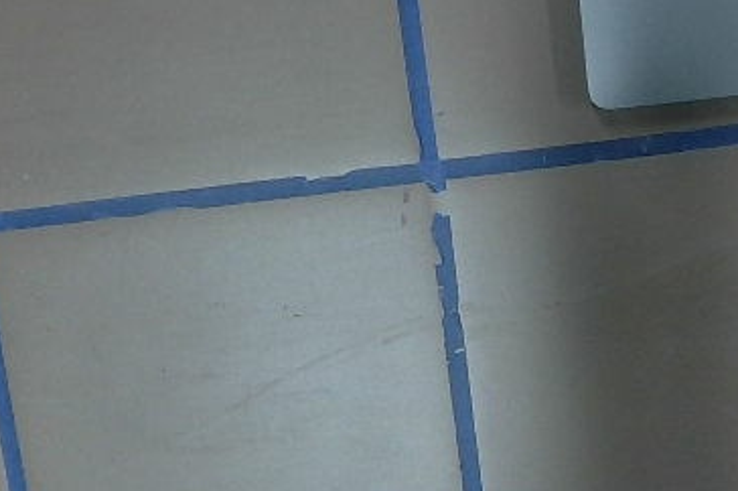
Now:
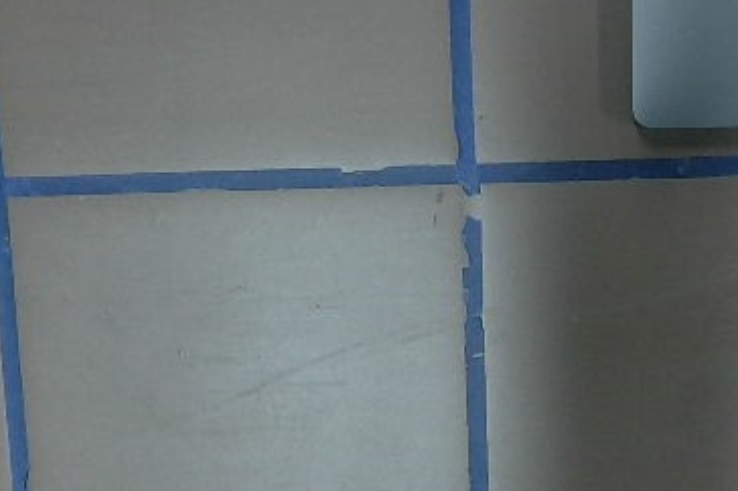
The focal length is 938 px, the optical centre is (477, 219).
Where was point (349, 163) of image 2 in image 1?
[314, 171]
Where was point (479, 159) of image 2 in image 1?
[442, 155]
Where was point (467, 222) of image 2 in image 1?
[435, 219]
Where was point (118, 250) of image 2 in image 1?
[95, 277]
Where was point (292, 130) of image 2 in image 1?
[255, 143]
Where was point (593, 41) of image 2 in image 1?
[543, 28]
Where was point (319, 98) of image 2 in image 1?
[278, 109]
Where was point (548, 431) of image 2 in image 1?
[535, 420]
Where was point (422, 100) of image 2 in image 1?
[380, 101]
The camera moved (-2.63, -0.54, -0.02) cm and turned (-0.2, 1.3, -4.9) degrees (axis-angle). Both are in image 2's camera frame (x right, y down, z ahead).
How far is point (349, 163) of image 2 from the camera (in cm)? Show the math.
In image 1: (314, 171)
Lens distortion: small
With the camera's turn undone = (314, 171) rotated by (0.2, -1.3, 4.9) degrees = (297, 153)
Parallax in x = 297 − 349 = -52 px
Pixels from centre = 297 − 477 = -180 px
Depth = (focal length × move right − pixels from centre × move ahead) / parallax = (938 × (-2.63) − (-180) × (-0.02)) / (-52) = (-2466.94 − 3.6) / (-52) = -2470.54 / (-52) = 47.5 cm
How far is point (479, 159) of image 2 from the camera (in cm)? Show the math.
In image 1: (442, 155)
Lens distortion: small
With the camera's turn undone = (442, 155) rotated by (0.2, -1.3, 4.9) degrees = (426, 148)
Parallax in x = 426 − 479 = -53 px
Pixels from centre = 426 − 477 = -51 px
Depth = (focal length × move right − pixels from centre × move ahead) / parallax = (938 × (-2.63) − (-51) × (-0.02)) / (-53) = (-2466.94 − 1.02) / (-53) = -2467.96 / (-53) = 46.6 cm
